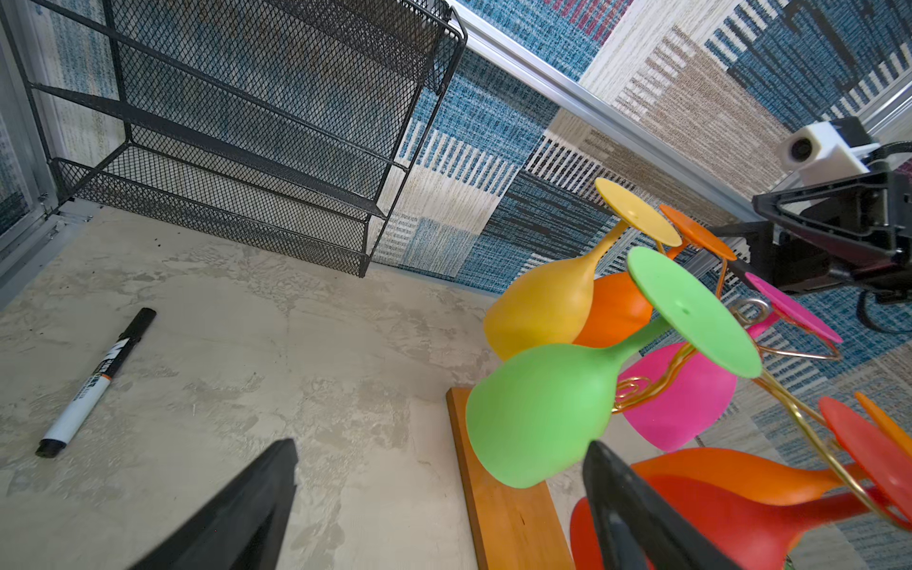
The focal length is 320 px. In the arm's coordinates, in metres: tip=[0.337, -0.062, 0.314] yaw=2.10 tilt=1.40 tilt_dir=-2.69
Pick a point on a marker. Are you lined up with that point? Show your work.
Marker: pixel (64, 428)
Spot straight below the gripper: below the picture
Error right in the picture: about -0.212 m
Error up in the picture: about 0.099 m
Picture right, in the arm's axes = (cos(yaw), sin(yaw)) = (cos(2.10), sin(2.10)) = (-0.505, 0.863)
Picture up, in the arm's axes = (-sin(yaw), cos(yaw)) = (-0.863, -0.505)
Move = error right * picture right + error up * picture up = -0.212 * (-0.505, 0.863) + 0.099 * (-0.863, -0.505) = (0.022, -0.233) m
Goal = tip + move = (0.337, -0.062) + (0.022, -0.233) = (0.359, -0.295) m
Distance to move = sqrt(0.022^2 + (-0.233)^2) = 0.234 m
Lined up (within 0.02 m)? 0.234 >= 0.02, so no
